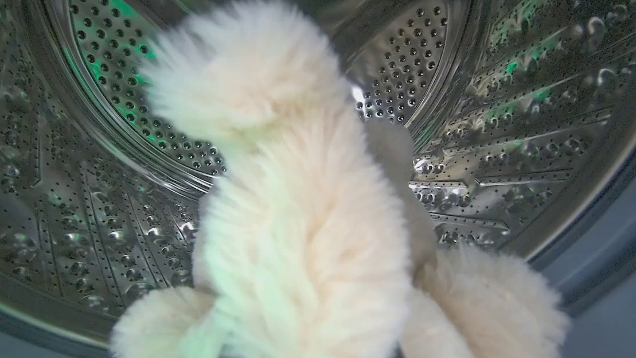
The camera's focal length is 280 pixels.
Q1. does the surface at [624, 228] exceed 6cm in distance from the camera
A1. Yes

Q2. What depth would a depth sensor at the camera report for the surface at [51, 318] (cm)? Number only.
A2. 13.5

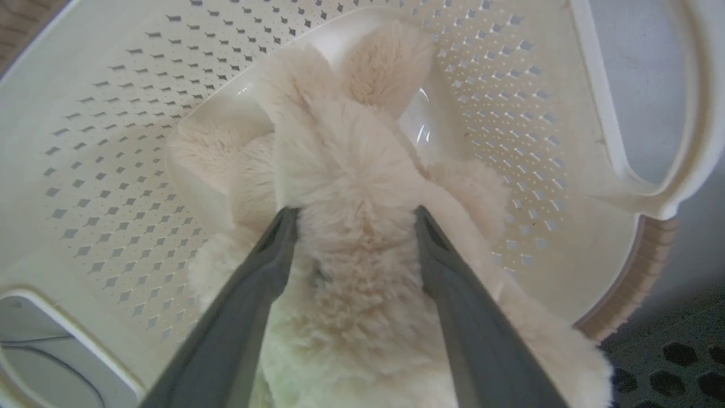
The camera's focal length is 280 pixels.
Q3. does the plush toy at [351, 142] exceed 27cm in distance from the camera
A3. No

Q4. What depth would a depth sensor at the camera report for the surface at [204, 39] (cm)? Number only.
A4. 15.5

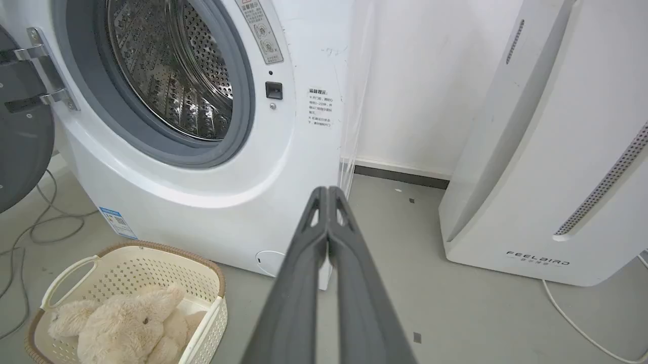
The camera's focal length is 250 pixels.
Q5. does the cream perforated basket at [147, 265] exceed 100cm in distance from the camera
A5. No

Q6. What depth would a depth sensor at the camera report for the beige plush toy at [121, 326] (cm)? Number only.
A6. 35.7

